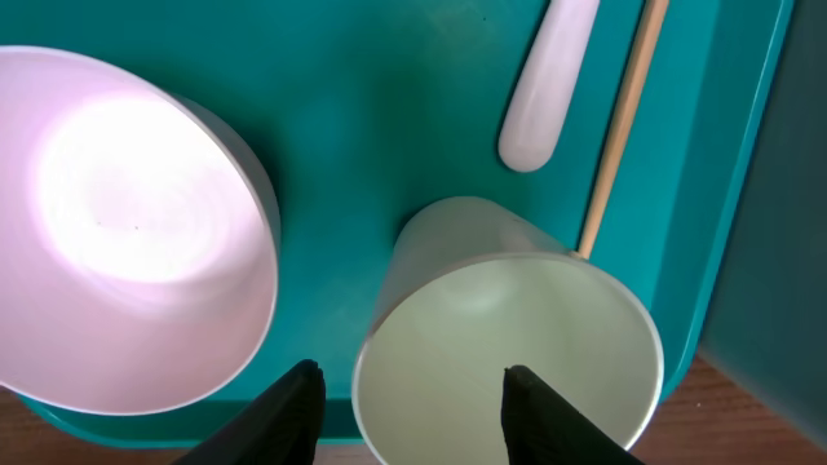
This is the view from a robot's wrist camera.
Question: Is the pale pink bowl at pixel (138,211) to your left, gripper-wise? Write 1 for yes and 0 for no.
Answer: 1

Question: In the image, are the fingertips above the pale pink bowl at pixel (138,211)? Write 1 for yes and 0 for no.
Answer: 0.

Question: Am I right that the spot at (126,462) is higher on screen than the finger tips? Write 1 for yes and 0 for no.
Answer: 0.

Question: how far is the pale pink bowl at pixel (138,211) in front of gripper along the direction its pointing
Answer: 3.3 inches in the pointing direction.

